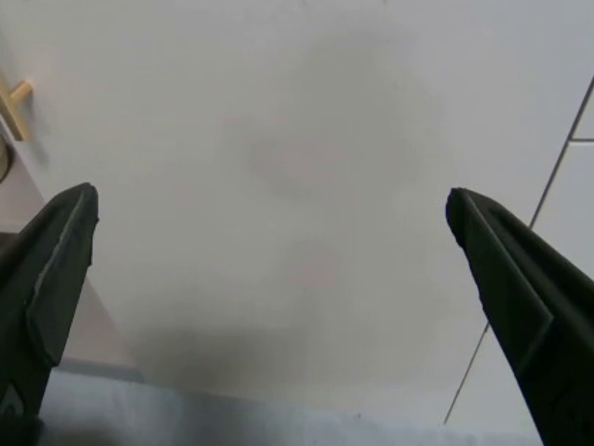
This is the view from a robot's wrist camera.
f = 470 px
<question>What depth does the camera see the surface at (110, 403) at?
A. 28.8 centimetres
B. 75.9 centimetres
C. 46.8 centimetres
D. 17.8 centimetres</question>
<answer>B.</answer>
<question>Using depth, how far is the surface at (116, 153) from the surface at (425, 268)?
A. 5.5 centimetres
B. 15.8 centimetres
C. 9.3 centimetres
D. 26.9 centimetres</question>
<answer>D.</answer>
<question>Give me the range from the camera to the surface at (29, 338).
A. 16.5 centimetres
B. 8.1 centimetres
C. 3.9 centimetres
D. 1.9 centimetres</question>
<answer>B.</answer>
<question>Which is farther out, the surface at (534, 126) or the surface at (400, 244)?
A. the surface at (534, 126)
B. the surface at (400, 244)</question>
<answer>B.</answer>
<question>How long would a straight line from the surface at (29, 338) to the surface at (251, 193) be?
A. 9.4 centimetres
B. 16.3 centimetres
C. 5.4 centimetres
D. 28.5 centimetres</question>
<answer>D.</answer>
